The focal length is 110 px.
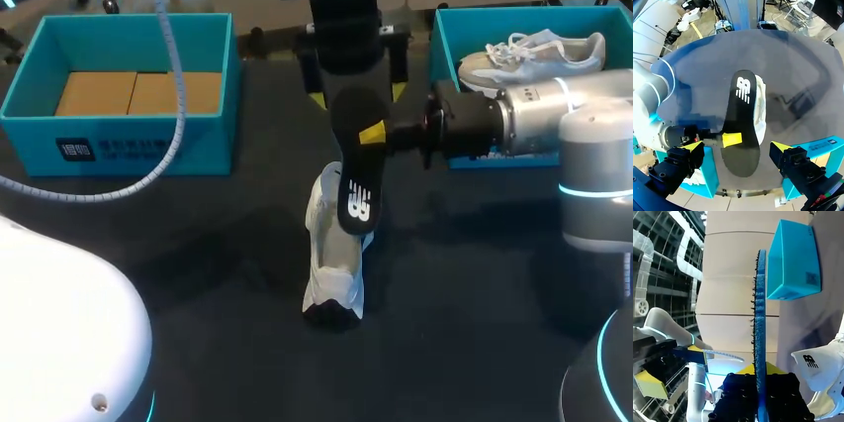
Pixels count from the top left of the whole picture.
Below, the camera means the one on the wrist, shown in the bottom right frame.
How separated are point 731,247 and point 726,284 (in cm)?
64.7

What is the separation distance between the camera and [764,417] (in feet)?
0.221

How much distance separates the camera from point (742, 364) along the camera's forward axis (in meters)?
2.018

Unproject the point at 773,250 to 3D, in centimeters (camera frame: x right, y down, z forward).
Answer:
(18.3, -38.9, 55.5)

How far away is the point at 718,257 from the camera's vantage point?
1722mm

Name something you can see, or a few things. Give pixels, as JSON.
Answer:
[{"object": "insole", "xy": [760, 328]}]

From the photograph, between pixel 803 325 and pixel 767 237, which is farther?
pixel 767 237

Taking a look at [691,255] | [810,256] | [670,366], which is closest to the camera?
[810,256]

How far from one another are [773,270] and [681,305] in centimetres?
651.9

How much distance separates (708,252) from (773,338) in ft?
6.041

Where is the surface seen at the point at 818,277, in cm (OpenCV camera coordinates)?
(25.9, -13.8, 29.1)

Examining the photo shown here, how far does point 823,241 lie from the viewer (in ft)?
0.774

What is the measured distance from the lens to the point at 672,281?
4971 mm

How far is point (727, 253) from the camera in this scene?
168.5cm

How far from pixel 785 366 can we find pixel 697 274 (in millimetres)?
6906

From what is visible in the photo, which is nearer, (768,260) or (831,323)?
(831,323)

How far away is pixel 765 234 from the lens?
1.489 meters

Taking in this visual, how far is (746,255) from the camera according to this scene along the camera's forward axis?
1668 millimetres
